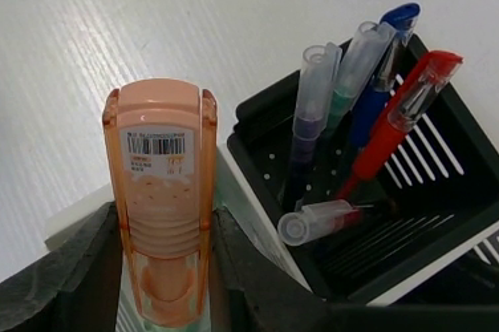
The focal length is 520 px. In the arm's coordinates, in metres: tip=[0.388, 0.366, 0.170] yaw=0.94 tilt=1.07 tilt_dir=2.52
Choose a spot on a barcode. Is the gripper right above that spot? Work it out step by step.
Barcode: at (151, 146)
Going straight down, the gripper lands at: (165, 217)
Error right in the image ≈ -0.001 m
Error up in the image ≈ 0.014 m
Image right, in the arm's axes = (cos(yaw), sin(yaw)) = (cos(0.94), sin(0.94)) = (0.590, 0.808)
Image up, in the arm's axes = (-sin(yaw), cos(yaw)) = (-0.808, 0.590)
Move = error right × image right + error up × image up = -0.001 × (0.590, 0.808) + 0.014 × (-0.808, 0.590) = (-0.012, 0.007) m
New position = tip + move = (0.388, 0.366) + (-0.012, 0.007) = (0.376, 0.373) m
Distance to move = √((-0.012)² + 0.007²) = 0.014 m
Lined up (within 0.02 m)? 0.014 < 0.02, so yes
